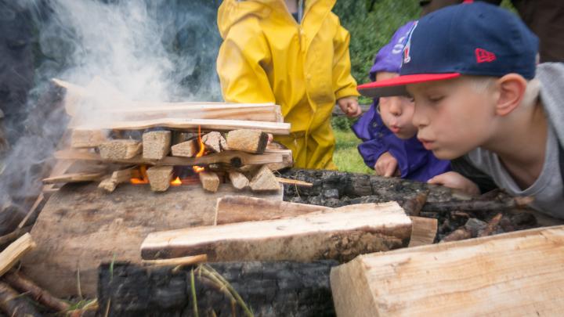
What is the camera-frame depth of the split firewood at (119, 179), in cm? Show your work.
Edge pixels: (101, 189), (133, 168)
Real size parallel to the image plane: about 5.1 cm
Size in pixels = sqrt((133 - 101)^2 + (189 - 168)^2) = 38 px
Focal length: about 500 px
Depth = focal length * real size / size in pixels = 500 * 5.1 / 38 = 67.1 cm
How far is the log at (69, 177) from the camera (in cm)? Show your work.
Edge pixels: (42, 180), (104, 175)
Real size parallel to the image plane: about 8.3 cm
Size in pixels = sqrt((104 - 42)^2 + (180 - 175)^2) = 62 px
Depth = focal length * real size / size in pixels = 500 * 8.3 / 62 = 66.9 cm
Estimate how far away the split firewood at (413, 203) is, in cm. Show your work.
Edge pixels: (422, 190), (408, 215)
Real size parallel to the image plane: about 3.9 cm
Size in pixels = sqrt((422 - 408)^2 + (215 - 190)^2) = 29 px
Depth = focal length * real size / size in pixels = 500 * 3.9 / 29 = 67.2 cm
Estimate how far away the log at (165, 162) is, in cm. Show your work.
Edge pixels: (54, 156), (291, 158)
Real size parallel to the image plane: about 33.2 cm
Size in pixels = sqrt((291 - 54)^2 + (158 - 156)^2) = 237 px
Depth = focal length * real size / size in pixels = 500 * 33.2 / 237 = 70.0 cm
